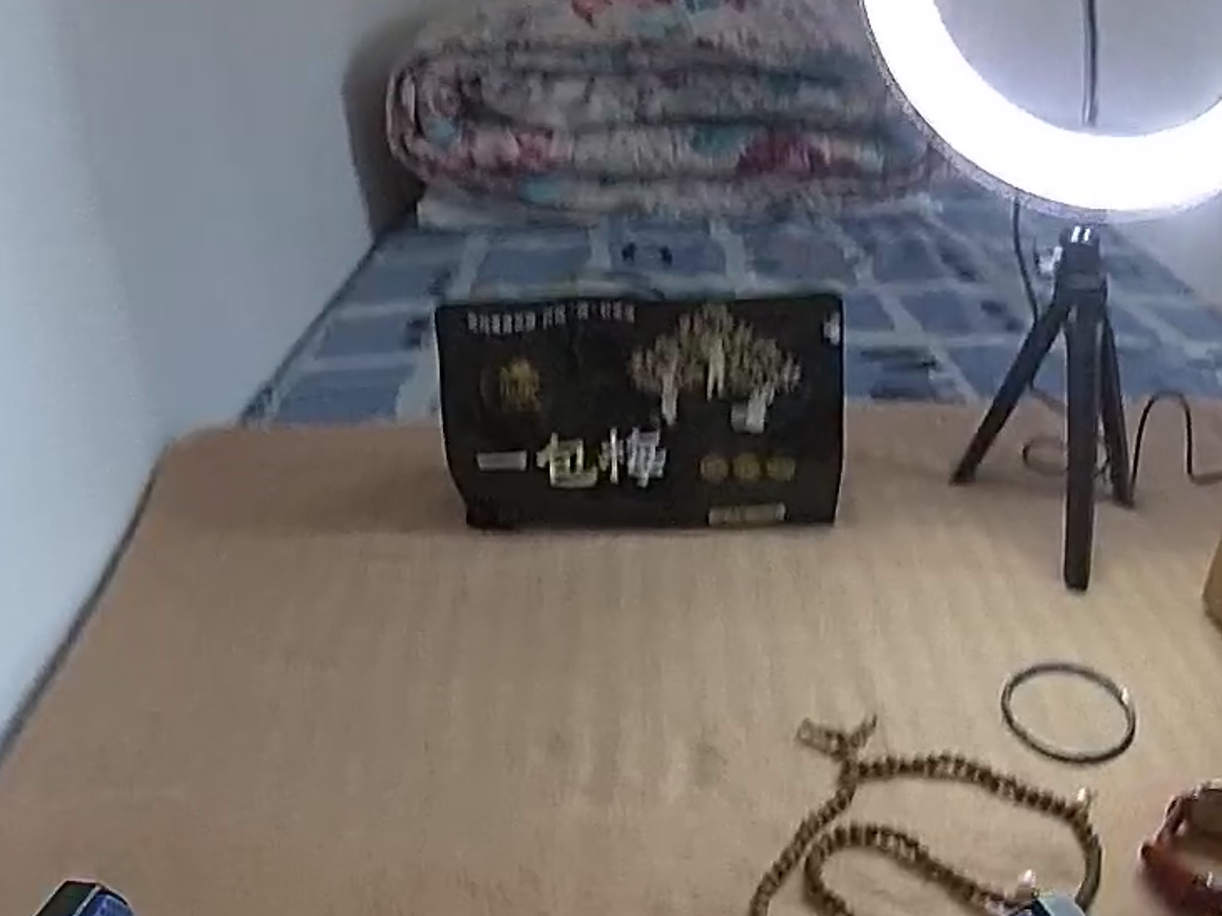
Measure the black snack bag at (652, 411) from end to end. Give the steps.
Actual size ≈ 23.5 cm
Edges: (441, 414), (840, 409)
Apparent size = √((840 − 441)² + (414 − 409)²) = 399 px
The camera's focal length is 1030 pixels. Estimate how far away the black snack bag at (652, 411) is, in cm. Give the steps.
Distance = focal length × actual size ÷ apparent size = 1030 × 23.5 ÷ 399 = 60.7 cm
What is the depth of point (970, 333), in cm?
90.0
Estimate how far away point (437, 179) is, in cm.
121.1
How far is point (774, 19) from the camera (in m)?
1.077
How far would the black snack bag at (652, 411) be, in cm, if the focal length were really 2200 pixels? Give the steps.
Distance = focal length × actual size ÷ apparent size = 2200 × 23.5 ÷ 399 = 129.6 cm
